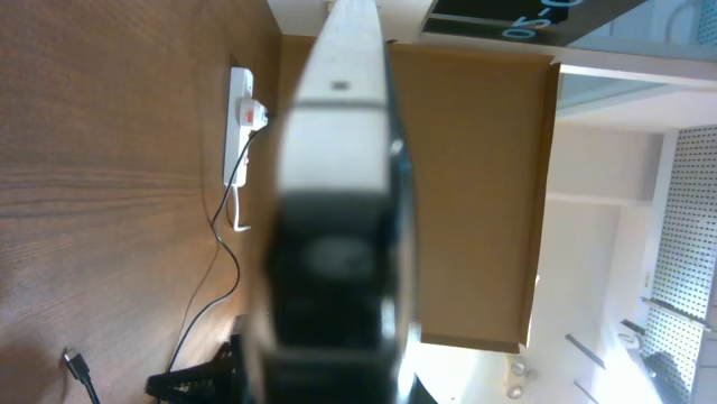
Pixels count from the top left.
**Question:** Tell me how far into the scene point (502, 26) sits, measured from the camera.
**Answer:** 0.924 metres

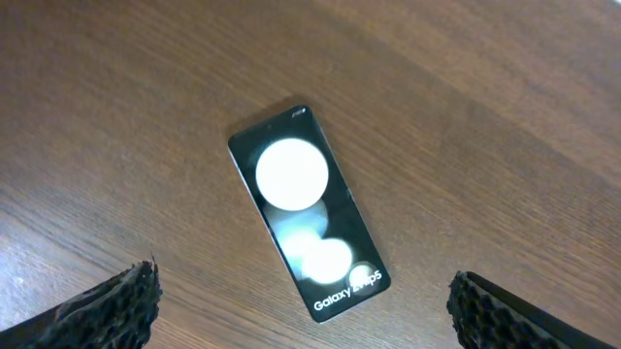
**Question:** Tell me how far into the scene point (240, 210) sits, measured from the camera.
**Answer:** 0.254 metres

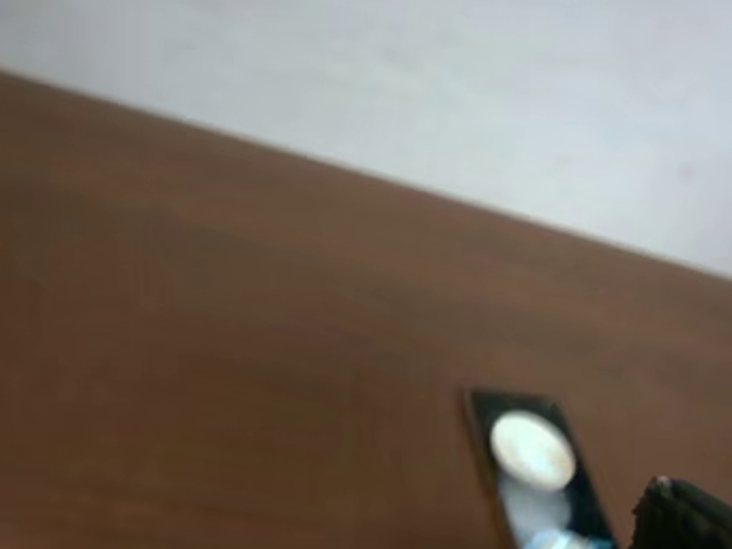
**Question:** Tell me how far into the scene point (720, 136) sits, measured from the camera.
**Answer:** 0.654 metres

